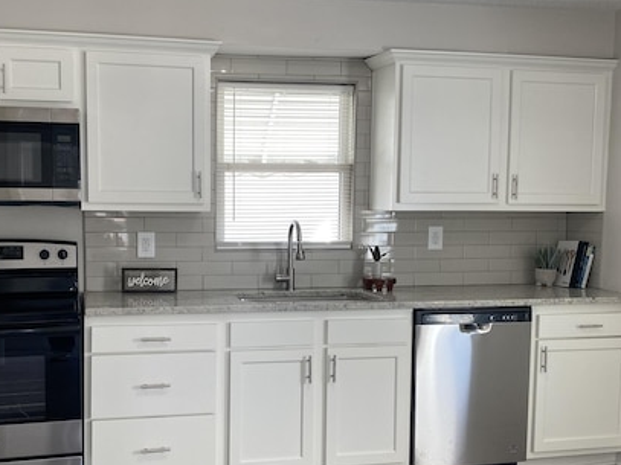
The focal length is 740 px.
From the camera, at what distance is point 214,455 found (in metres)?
3.20

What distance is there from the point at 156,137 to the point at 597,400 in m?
2.49

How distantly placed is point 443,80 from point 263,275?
1.32 meters

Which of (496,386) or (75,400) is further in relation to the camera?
(496,386)

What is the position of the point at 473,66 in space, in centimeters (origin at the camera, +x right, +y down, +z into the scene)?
(80, -82, 377)

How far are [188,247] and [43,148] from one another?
0.92 m

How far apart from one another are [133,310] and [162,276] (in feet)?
1.77

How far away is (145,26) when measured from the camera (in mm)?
3402

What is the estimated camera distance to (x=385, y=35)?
147 inches

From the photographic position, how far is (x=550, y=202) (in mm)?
3916

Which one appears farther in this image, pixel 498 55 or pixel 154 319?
pixel 498 55

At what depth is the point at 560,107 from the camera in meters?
3.92

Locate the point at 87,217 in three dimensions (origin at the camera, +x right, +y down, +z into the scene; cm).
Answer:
(-109, -8, 354)

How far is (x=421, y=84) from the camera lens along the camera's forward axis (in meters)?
3.71

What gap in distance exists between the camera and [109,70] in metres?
3.28

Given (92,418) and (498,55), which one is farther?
(498,55)

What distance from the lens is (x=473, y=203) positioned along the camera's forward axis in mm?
3804

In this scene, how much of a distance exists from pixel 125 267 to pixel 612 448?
2604mm

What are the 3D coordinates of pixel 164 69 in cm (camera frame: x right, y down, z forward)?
(-66, -74, 335)

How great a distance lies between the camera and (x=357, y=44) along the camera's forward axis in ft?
12.1

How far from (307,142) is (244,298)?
37.2 inches
